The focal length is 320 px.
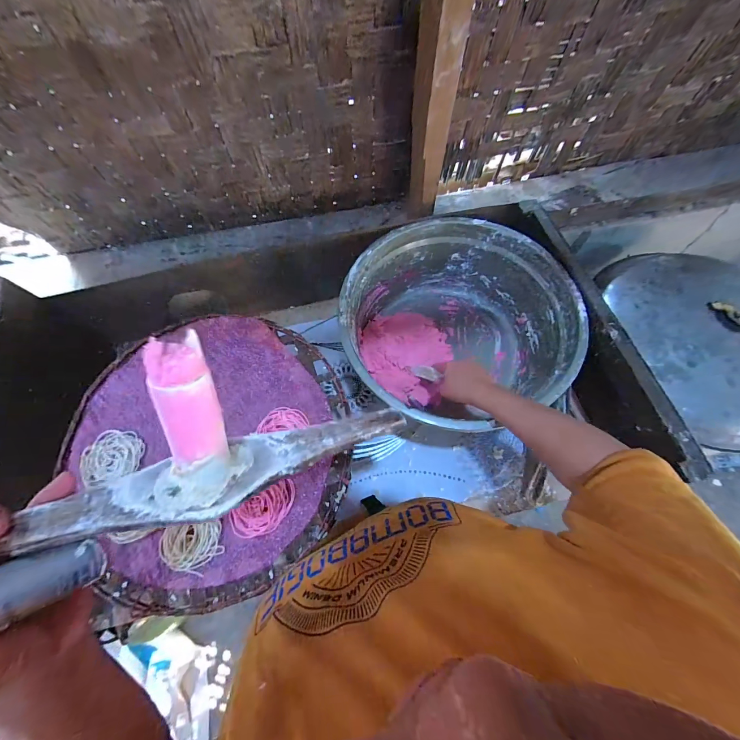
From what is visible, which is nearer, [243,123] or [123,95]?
[123,95]

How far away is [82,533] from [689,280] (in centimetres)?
102.6

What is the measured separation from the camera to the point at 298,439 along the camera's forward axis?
266mm

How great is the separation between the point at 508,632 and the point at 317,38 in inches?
27.52

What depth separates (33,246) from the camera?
0.723 m

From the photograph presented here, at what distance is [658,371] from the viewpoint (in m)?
0.606

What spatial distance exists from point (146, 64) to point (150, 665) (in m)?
1.622

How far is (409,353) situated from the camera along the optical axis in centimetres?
62.9

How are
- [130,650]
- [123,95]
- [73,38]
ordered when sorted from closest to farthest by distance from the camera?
[73,38] < [123,95] < [130,650]

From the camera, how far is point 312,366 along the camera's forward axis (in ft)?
1.561

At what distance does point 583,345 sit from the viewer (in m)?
0.524

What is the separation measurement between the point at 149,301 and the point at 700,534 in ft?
2.682

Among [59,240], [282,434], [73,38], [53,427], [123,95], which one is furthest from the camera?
[59,240]

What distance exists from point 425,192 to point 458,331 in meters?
0.294

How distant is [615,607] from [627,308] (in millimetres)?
691

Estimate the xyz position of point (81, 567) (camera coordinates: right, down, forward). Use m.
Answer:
(-0.180, 0.123, 0.200)

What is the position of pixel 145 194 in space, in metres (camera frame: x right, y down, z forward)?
(-0.433, -0.338, 0.618)

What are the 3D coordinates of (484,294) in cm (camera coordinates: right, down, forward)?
(26.6, -17.6, 74.4)

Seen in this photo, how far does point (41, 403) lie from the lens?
1.691 feet

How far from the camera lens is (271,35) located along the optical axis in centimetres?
43.6

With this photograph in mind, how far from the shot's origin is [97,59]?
42.0 centimetres

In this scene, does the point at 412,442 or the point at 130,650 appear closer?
the point at 412,442

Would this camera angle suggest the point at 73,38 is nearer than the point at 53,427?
Yes
